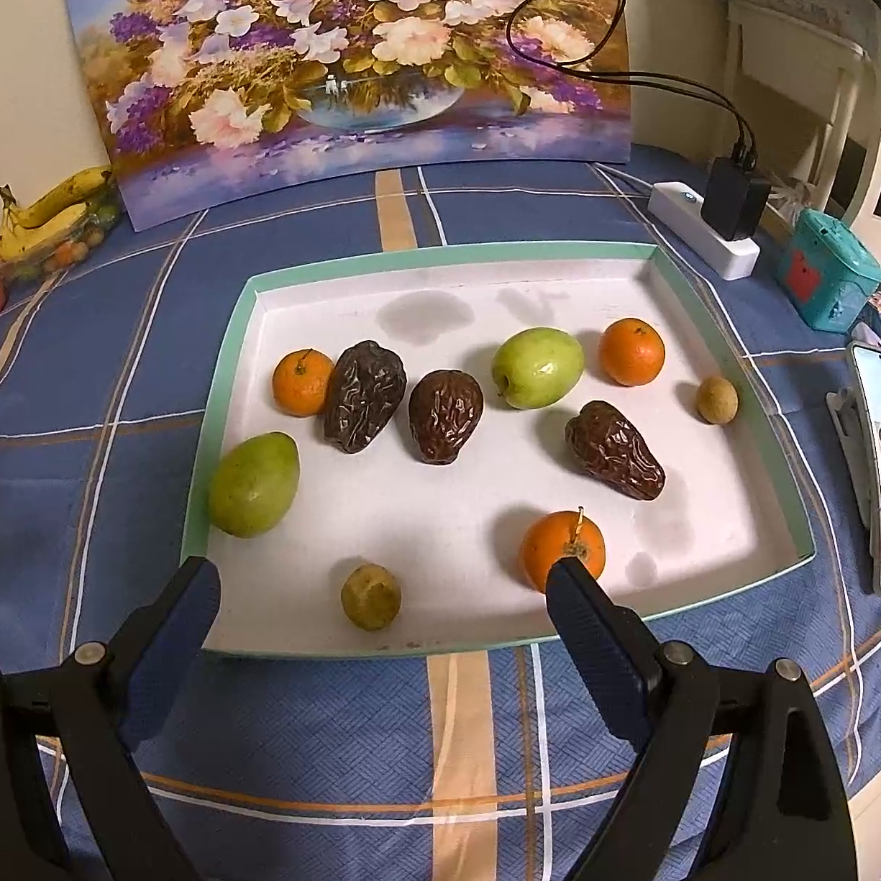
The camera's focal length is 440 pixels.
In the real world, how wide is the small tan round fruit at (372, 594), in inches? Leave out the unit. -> 1.0
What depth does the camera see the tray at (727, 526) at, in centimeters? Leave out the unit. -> 16.9
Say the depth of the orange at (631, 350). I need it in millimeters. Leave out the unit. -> 200
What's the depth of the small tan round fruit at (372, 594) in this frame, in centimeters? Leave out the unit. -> 16.5
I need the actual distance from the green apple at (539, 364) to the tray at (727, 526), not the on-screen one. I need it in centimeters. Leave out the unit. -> 13.1
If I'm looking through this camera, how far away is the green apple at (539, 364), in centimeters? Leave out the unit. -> 19.5
